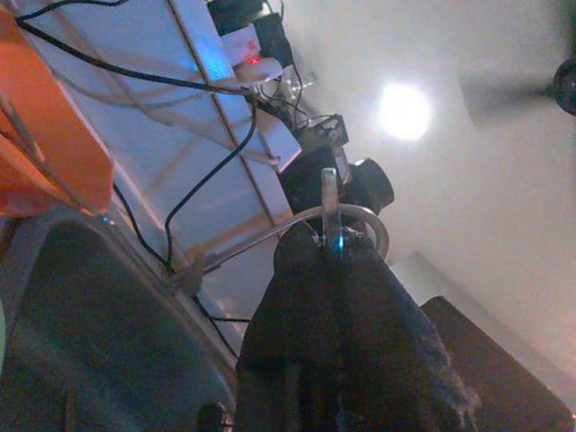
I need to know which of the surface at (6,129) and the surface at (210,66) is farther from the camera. the surface at (210,66)
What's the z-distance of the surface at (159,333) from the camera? 549 mm
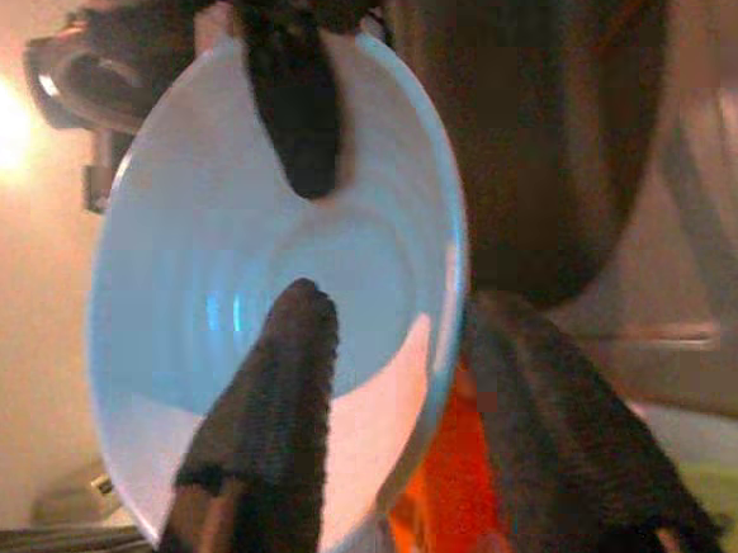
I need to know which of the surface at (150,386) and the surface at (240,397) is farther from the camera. the surface at (150,386)
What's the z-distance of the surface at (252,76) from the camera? 154 mm
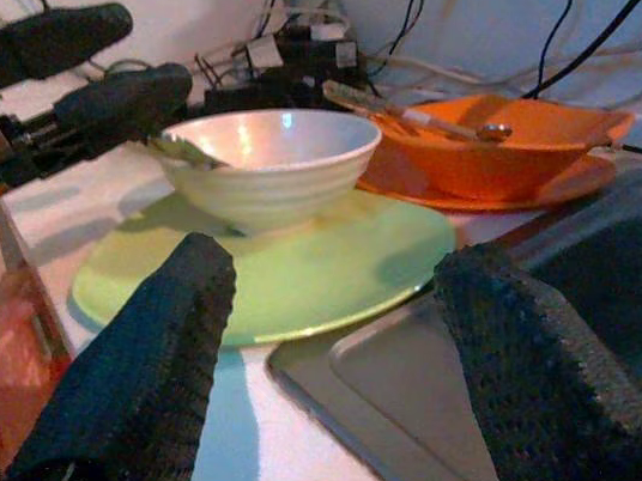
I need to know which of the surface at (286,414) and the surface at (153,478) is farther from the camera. the surface at (286,414)
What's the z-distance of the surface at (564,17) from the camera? 482 mm
